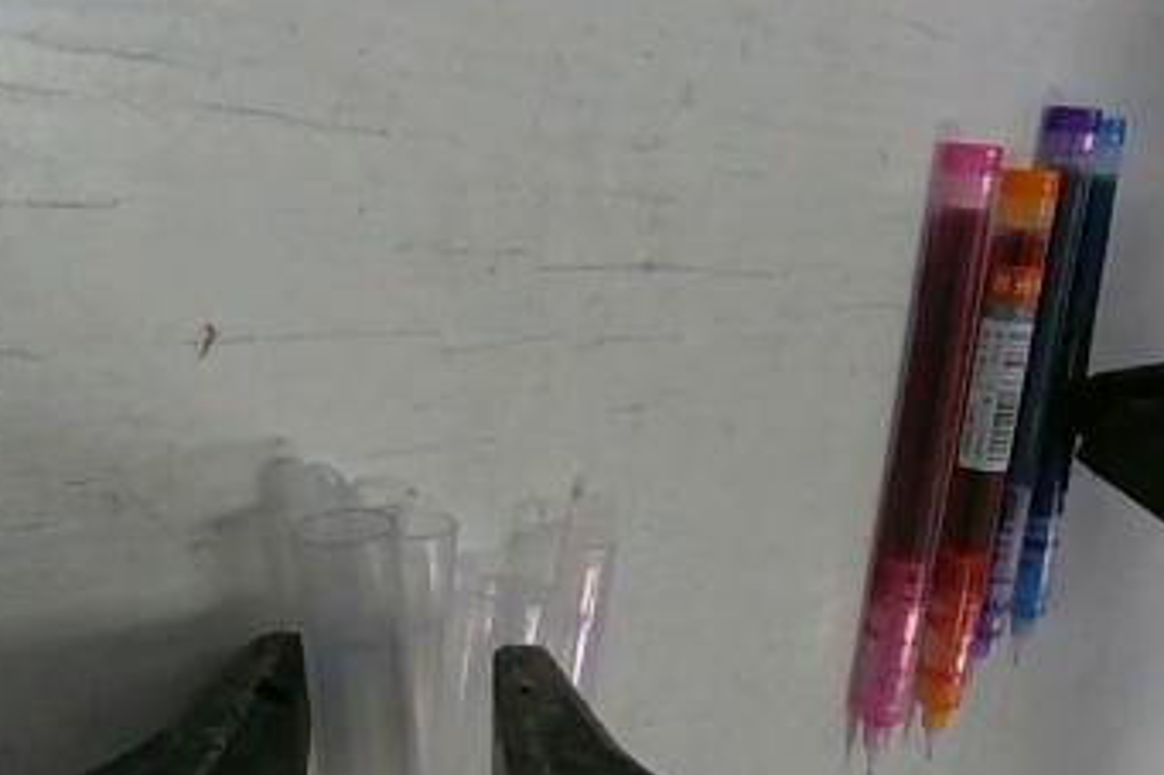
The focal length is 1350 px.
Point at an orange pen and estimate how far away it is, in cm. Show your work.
Location: (1025, 186)
Edge pixels: (934, 733), (1031, 171)
Apparent span = sqrt((1031 - 934)^2 + (733 - 171)^2) = 570 px
Physical span: about 11.6 cm
Depth = focal length * physical span / apparent span = 1350 * 11.6 / 570 = 27.5 cm
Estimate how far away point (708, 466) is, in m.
0.205
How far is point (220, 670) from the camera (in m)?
0.146
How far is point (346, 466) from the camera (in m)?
0.152
